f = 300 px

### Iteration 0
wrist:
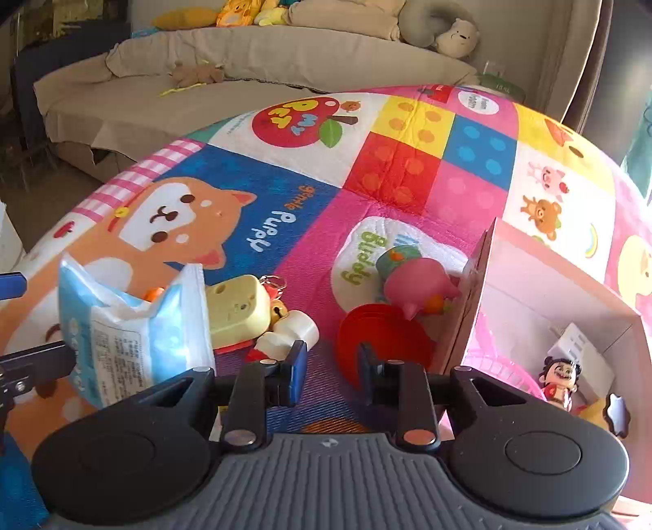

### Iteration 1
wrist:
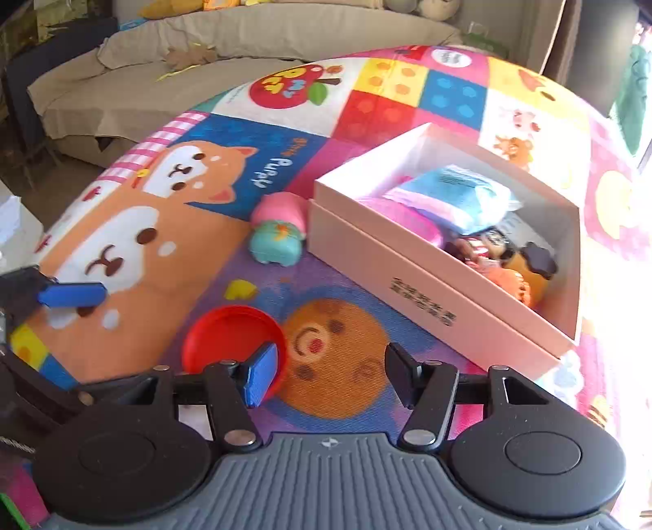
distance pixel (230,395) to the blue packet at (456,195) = 0.220 meters
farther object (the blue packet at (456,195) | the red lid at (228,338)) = the blue packet
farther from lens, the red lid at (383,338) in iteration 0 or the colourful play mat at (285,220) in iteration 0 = the colourful play mat
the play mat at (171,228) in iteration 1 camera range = 0.256 meters
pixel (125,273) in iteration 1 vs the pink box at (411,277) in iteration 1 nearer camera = the pink box at (411,277) in iteration 1
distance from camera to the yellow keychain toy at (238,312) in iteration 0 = 0.169 meters
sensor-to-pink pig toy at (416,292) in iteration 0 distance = 0.209 meters
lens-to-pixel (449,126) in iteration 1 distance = 0.372 meters
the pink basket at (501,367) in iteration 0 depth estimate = 0.174 meters
